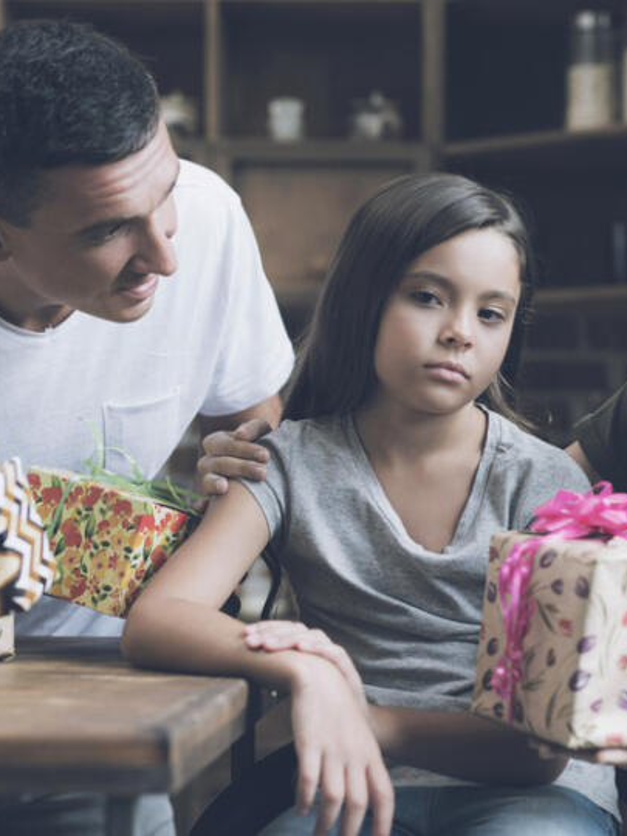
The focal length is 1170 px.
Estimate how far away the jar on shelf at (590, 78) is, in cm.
268.2
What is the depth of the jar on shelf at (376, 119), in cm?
281.4
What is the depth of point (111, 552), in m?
1.119
